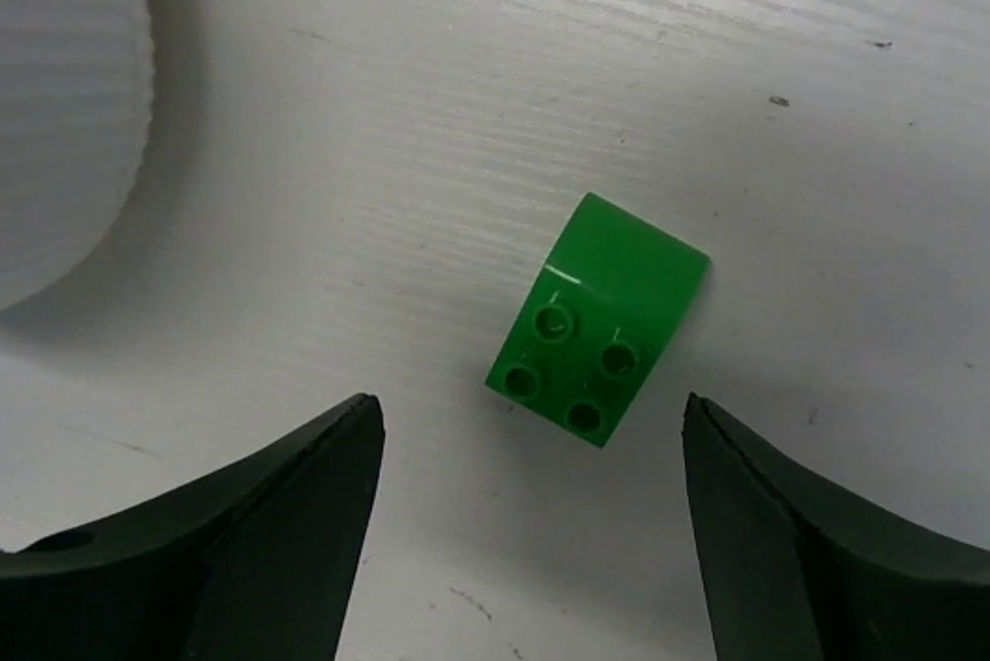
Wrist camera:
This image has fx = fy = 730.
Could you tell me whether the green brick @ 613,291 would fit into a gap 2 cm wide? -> No
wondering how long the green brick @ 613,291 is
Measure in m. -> 0.049 m
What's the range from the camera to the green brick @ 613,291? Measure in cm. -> 15.4 cm
